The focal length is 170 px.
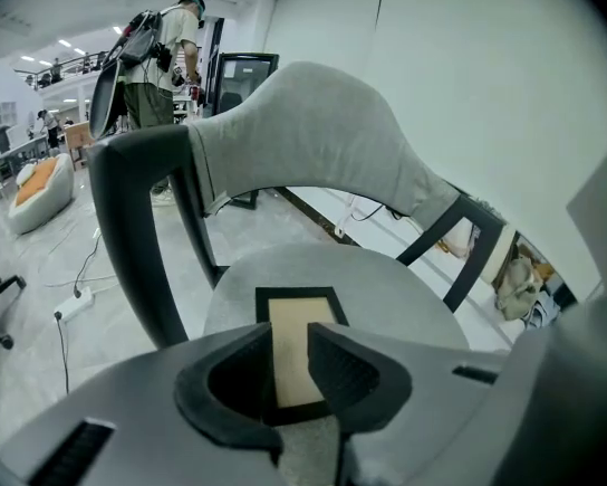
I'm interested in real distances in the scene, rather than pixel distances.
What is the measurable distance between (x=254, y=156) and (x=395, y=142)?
1.032ft

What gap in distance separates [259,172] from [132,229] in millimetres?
243

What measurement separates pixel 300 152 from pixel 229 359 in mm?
342

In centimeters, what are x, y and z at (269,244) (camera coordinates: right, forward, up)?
(-20.6, 100.6, -0.7)

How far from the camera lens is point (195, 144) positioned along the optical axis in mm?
136

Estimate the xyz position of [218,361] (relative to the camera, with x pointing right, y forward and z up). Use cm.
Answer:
(-3.5, 5.8, -5.1)

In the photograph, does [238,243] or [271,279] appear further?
[238,243]

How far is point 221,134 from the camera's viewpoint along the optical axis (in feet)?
0.565

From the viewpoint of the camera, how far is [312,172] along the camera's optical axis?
0.355 m

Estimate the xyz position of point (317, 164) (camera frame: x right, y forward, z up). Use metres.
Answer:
(0.032, 0.348, 0.169)

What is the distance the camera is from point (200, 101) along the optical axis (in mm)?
2426

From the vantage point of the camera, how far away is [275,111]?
0.239 m

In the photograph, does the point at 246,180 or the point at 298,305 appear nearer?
the point at 298,305

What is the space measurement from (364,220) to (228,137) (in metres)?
0.895

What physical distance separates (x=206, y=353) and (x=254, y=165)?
0.274m

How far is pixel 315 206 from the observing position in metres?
1.271

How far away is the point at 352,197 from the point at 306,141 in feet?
2.436

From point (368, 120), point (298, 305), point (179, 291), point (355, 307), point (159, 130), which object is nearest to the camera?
point (159, 130)

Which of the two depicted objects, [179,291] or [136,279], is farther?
[179,291]

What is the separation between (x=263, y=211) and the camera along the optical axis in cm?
129.7

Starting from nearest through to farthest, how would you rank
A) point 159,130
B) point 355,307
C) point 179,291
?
point 159,130, point 355,307, point 179,291

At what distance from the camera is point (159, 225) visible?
0.869 meters

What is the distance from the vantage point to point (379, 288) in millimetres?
287
